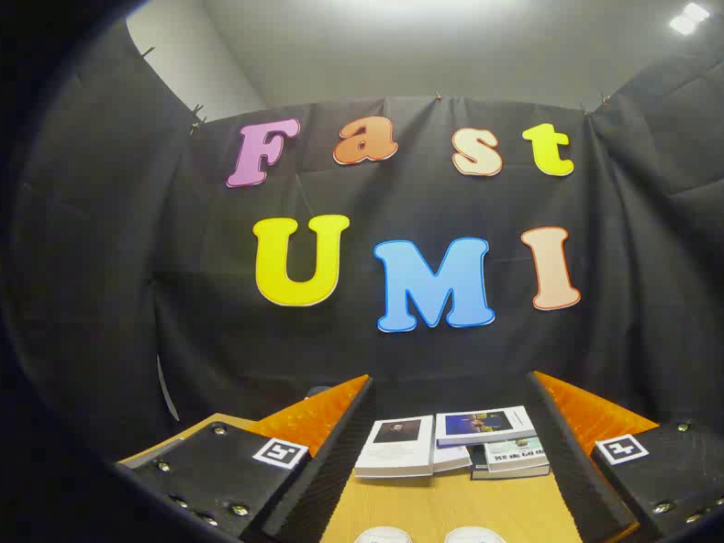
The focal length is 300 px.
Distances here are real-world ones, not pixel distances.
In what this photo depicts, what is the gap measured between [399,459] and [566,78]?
296.1cm

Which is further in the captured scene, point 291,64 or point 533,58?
point 291,64

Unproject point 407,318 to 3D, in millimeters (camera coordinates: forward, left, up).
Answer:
(917, -137, -168)

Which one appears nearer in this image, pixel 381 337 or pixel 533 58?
pixel 381 337

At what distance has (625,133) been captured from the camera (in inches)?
24.05

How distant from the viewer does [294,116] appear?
3.774 feet

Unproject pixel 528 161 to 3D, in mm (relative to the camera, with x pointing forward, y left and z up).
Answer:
(923, -591, 476)

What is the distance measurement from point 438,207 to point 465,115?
1.685 feet

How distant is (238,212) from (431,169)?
0.747 m

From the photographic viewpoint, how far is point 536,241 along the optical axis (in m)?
0.863

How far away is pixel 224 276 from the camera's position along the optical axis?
3.368 ft

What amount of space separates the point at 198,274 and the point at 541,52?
2.790m

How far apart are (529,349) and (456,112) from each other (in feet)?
3.548

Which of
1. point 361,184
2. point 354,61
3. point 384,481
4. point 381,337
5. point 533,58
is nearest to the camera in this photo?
point 384,481

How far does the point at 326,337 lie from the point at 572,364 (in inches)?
31.70

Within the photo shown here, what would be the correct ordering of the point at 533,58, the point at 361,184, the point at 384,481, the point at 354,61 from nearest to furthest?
the point at 384,481 < the point at 361,184 < the point at 533,58 < the point at 354,61

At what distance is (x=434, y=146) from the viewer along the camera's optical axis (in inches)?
39.86

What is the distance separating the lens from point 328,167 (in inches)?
42.04

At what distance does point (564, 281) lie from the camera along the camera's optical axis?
81.6 cm

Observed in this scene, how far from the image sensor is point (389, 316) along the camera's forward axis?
3.039 ft

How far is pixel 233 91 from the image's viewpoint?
7.041ft

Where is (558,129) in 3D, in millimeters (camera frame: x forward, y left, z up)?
(910, -758, 683)

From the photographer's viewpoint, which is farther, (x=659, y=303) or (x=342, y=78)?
(x=342, y=78)
